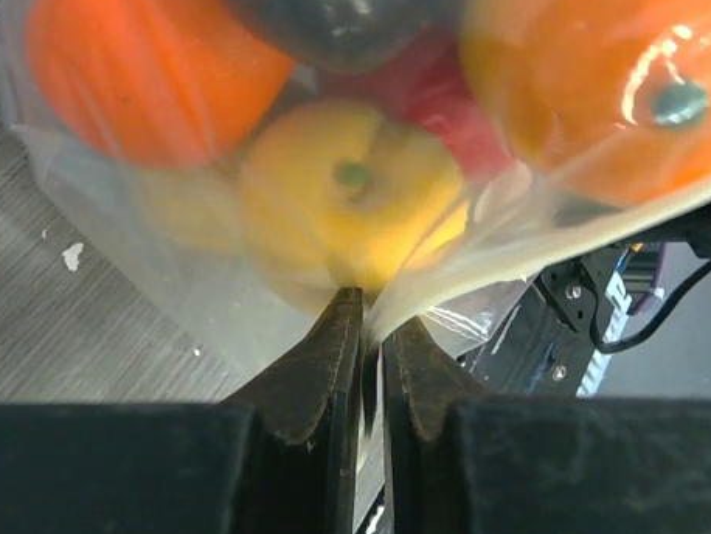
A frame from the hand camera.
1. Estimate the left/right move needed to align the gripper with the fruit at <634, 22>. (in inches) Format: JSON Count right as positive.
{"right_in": 1.8}
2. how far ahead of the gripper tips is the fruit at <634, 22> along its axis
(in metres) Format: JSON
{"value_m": 0.010}
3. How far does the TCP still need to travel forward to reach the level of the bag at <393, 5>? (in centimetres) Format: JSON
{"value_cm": 3.2}
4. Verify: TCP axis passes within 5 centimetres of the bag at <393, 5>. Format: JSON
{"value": false}
